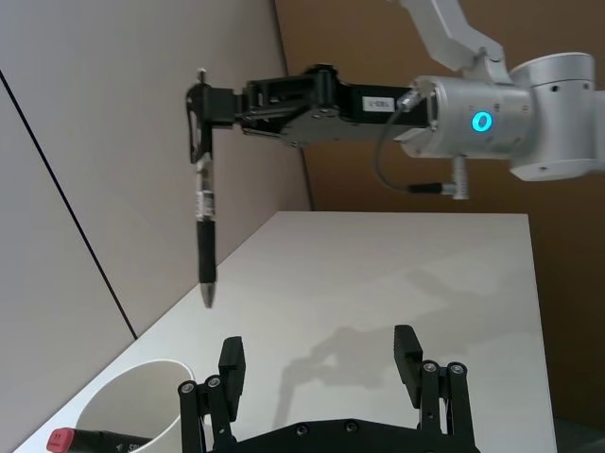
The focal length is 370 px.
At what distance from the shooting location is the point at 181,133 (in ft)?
1.98

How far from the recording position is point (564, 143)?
26.6cm

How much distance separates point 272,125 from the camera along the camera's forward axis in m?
0.25

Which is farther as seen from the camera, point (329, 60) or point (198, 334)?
point (329, 60)

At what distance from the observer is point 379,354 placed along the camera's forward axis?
440mm

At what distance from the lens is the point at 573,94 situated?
264mm

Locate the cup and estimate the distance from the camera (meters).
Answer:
(130, 401), 0.311 meters

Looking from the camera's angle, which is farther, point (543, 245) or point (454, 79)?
point (543, 245)

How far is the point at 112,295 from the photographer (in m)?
0.51

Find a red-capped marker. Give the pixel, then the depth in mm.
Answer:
(62, 438), 223 mm

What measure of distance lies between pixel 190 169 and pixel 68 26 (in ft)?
0.83

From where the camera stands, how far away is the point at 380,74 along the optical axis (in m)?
0.75

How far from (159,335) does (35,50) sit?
1.256 feet

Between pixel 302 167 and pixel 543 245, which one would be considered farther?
pixel 302 167

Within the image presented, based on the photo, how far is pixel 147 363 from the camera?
0.31m

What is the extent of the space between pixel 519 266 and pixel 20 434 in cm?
66.7

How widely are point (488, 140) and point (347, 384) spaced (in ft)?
0.95

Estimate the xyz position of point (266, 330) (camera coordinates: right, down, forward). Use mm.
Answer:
(-52, 149, 506)

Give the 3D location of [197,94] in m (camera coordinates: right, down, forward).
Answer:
(-0.065, -0.078, 0.227)
